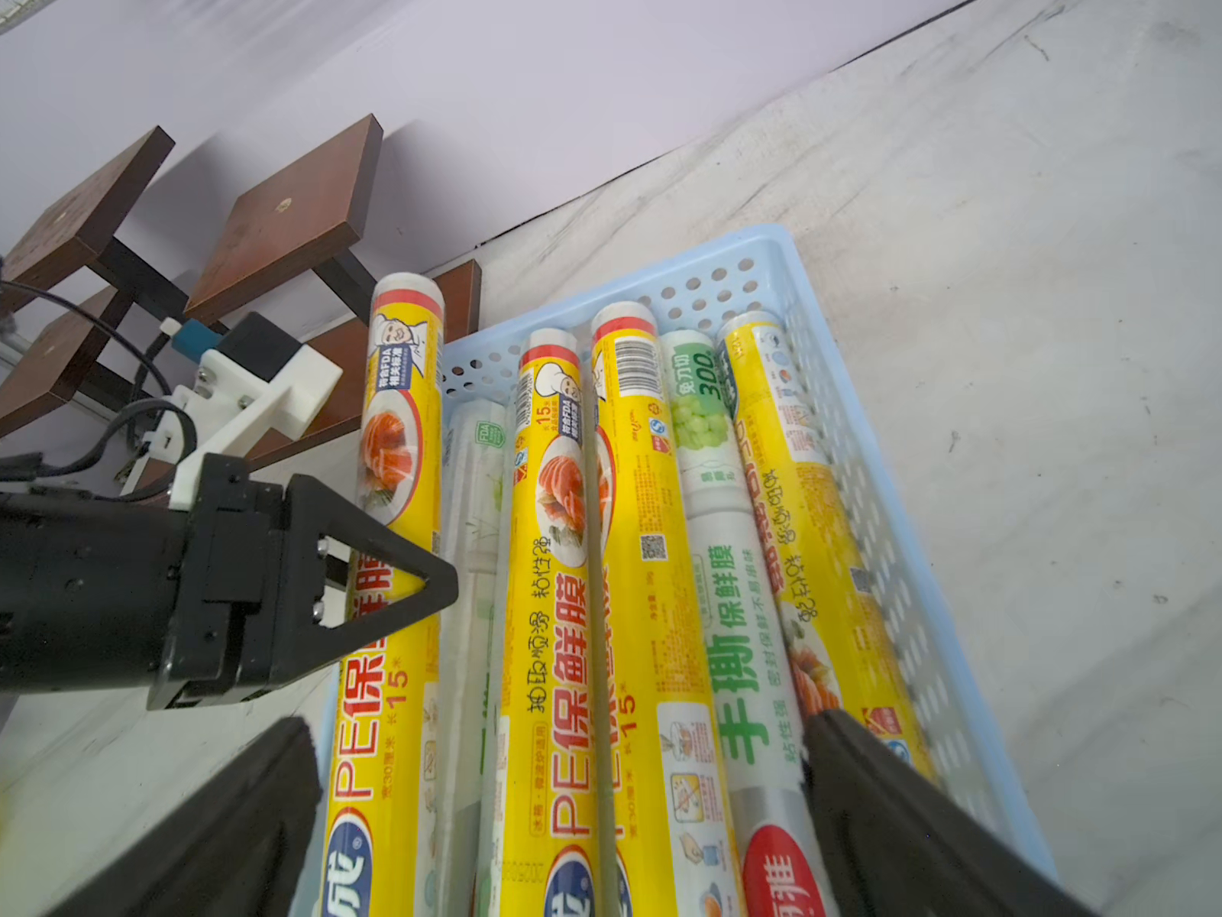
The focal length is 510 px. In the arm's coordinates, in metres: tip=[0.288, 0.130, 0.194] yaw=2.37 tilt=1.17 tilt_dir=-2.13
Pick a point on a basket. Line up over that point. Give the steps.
Basket: at (735, 275)
Going straight down, the gripper lands at: (695, 800)
Offset right in the image: about 0.058 m
Offset up in the image: about 0.238 m
Image right, in the arm's axes = (cos(yaw), sin(yaw)) = (cos(2.37), sin(2.37)) = (-0.717, 0.697)
Image up, in the arm's axes = (-sin(yaw), cos(yaw)) = (-0.697, -0.717)
Move = offset right * image right + offset up * image up = 0.058 * (-0.717, 0.697) + 0.238 * (-0.697, -0.717) = (-0.207, -0.130) m
Goal = tip + move = (0.288, 0.130) + (-0.207, -0.130) = (0.081, 0.000) m
Distance to move = sqrt((-0.207)^2 + (-0.130)^2) = 0.244 m
Lined up already (within 0.02 m)? 0.244 >= 0.02, so no
